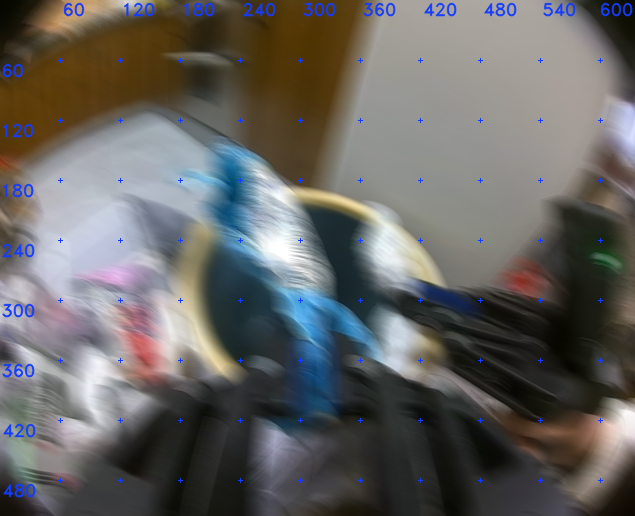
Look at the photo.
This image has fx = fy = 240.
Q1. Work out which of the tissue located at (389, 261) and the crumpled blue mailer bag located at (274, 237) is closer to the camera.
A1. the crumpled blue mailer bag

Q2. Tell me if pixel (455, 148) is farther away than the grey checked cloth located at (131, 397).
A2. yes

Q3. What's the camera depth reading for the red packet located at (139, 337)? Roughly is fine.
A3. 159 mm

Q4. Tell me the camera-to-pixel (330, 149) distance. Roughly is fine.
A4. 472 mm

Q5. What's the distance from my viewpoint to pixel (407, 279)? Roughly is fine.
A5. 171 mm

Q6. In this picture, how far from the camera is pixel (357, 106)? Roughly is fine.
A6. 276 mm

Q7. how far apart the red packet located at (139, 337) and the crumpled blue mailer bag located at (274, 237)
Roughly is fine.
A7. 154 mm

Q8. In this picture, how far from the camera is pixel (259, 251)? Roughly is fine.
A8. 117 mm

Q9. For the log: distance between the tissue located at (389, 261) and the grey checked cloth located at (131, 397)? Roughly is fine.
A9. 241 mm

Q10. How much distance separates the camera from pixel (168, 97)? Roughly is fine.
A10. 921 mm

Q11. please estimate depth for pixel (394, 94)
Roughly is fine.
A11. 234 mm

